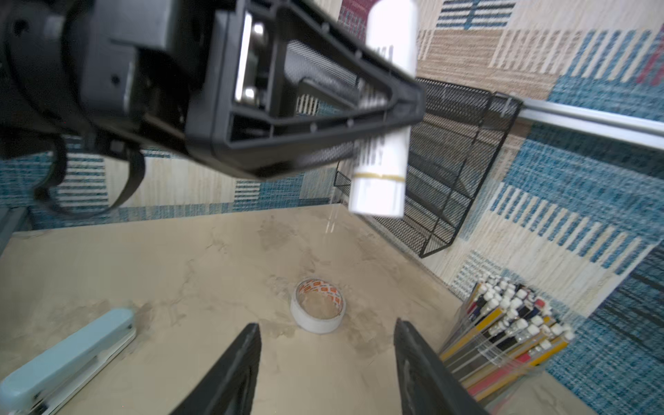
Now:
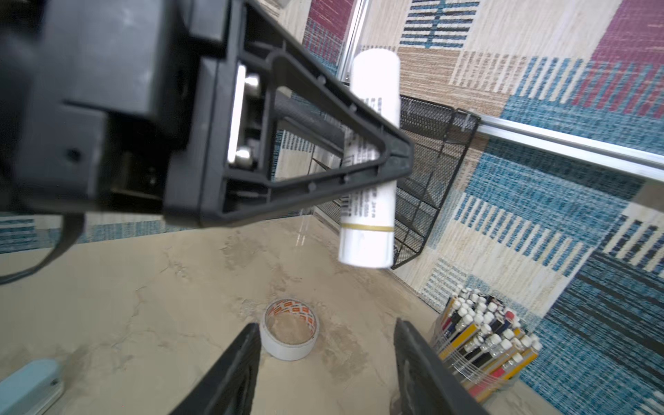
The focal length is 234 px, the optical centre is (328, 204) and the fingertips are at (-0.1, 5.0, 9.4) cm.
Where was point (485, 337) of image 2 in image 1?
[511, 321]
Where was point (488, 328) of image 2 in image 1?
[515, 313]
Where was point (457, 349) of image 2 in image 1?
[481, 332]
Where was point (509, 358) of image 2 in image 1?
[536, 344]
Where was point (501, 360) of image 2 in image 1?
[527, 345]
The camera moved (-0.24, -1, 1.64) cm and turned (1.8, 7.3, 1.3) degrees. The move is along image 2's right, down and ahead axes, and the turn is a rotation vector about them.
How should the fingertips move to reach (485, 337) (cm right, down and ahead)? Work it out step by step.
Same point in image 1: (511, 321)
Lens distortion: small, but non-square pixels can throw off triangulation
Estimated depth ≈ 22.0 cm
Right of the camera ≈ 14.8 cm
Down from the camera ≈ 11.7 cm
From the fingertips = (right, down, depth) − fingertips = (14.8, 11.7, 22.0) − (-0.1, 5.0, 9.4) = (14.9, 6.7, 12.6) cm
Between the fingers? no
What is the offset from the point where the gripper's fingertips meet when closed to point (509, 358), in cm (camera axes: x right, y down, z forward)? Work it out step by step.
Same point in image 1: (536, 344)
Lens distortion: small
Without the rotation = (536, 344) rotated by (-1.8, -7.3, -1.3) degrees = (494, 336)
Disparity in y = 336 − 358 = -22 px
Pixels from centre = 336 − 204 = 132 px
Depth = (focal length × move down − pixels from centre × move ahead) / disparity = (234 × (-1) − 132 × 1.64) / (-22) = (-234 − 216.48) / (-22) = -450.48 / (-22) = 20.5 cm
Right of the camera ≈ 15.9 cm
Down from the camera ≈ 12.6 cm
From the fingertips = (right, down, depth) − fingertips = (15.9, 12.6, 20.5) − (-0.1, 5.0, 9.4) = (16.0, 7.6, 11.1) cm
Between the fingers? no
